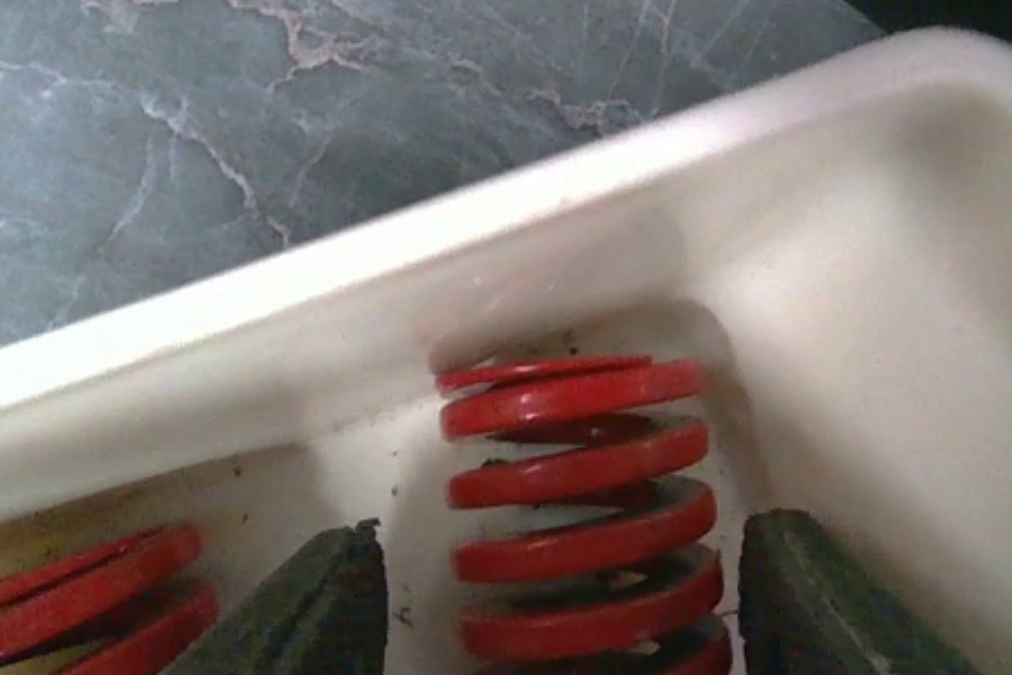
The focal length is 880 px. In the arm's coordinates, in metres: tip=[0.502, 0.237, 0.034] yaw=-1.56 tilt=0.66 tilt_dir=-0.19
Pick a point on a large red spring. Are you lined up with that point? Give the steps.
Large red spring: pixel (585, 561)
Going straight down, the gripper lands at: (541, 565)
Gap right in the image ≈ 0.004 m
Gap up in the image ≈ 0.002 m
Image right, in the arm's axes = (cos(yaw), sin(yaw)) = (cos(-1.56), sin(-1.56)) = (0.011, -1.000)
Image up, in the arm's axes = (-sin(yaw), cos(yaw)) = (1.000, 0.011)
Move = gap right × image right + gap up × image up = 0.004 × (0.011, -1.000) + 0.002 × (1.000, 0.011) = (0.002, -0.004) m
Goal = tip + move = (0.502, 0.237) + (0.002, -0.004) = (0.504, 0.233) m
Distance to move = √(0.002² + (-0.004)²) = 0.004 m
Lined up (within 0.02 m)? 0.004 < 0.02, so yes
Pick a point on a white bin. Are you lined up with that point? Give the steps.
White bin: pixel (900, 268)
Going straight down, the gripper lands at: (541, 565)
Gap right in the image ≈ 0.023 m
Gap up in the image ≈ 0.028 m
Image right, in the arm's axes = (cos(yaw), sin(yaw)) = (cos(-1.56), sin(-1.56)) = (0.011, -1.000)
Image up, in the arm's axes = (-sin(yaw), cos(yaw)) = (1.000, 0.011)
Move = gap right × image right + gap up × image up = 0.023 × (0.011, -1.000) + 0.028 × (1.000, 0.011) = (0.028, -0.023) m
Goal = tip + move = (0.502, 0.237) + (0.028, -0.023) = (0.530, 0.214) m
Distance to move = √(0.028² + (-0.023)²) = 0.036 m
Lined up (within 0.02 m)? 0.036 ≥ 0.02, so no
